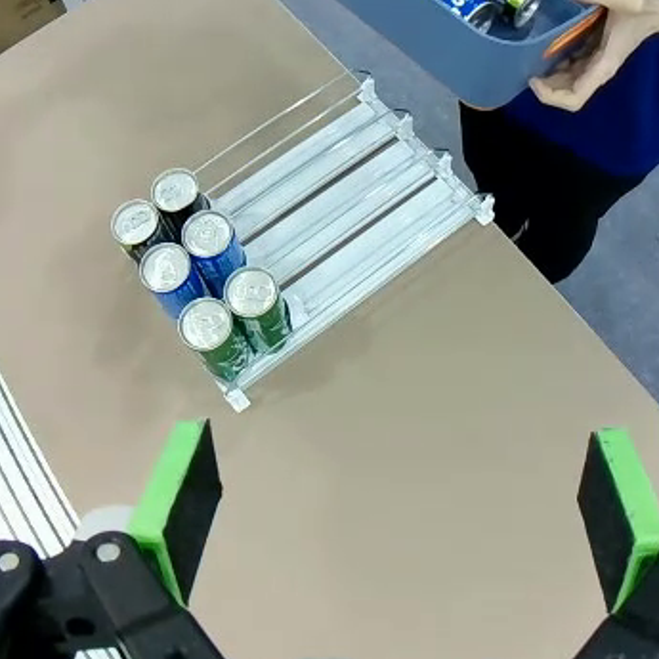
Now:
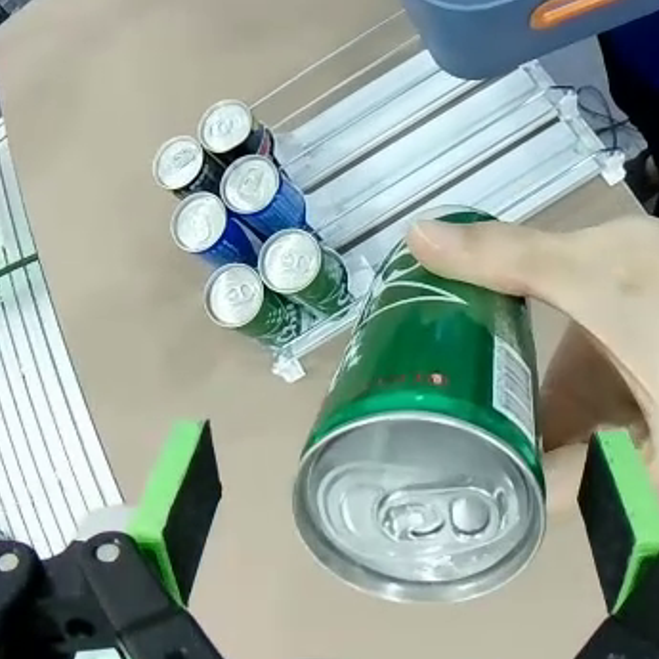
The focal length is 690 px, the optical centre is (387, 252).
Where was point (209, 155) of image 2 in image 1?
[163, 214]
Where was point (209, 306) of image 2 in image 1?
[183, 335]
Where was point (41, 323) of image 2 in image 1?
out of view
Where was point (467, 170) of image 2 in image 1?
[367, 223]
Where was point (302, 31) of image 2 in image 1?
[212, 118]
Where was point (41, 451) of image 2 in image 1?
out of view
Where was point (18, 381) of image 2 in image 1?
out of view
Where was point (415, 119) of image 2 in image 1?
[319, 185]
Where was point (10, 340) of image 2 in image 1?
out of view
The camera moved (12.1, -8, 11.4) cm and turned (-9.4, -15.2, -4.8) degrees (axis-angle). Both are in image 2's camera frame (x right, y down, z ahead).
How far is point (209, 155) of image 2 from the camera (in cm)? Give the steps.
Same point in image 1: (163, 214)
Lens distortion: too large to triangulate
Depth ≈ 60.6 cm
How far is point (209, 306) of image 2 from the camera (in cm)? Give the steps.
Same point in image 1: (183, 335)
Lens distortion: too large to triangulate
Depth ≈ 53.9 cm
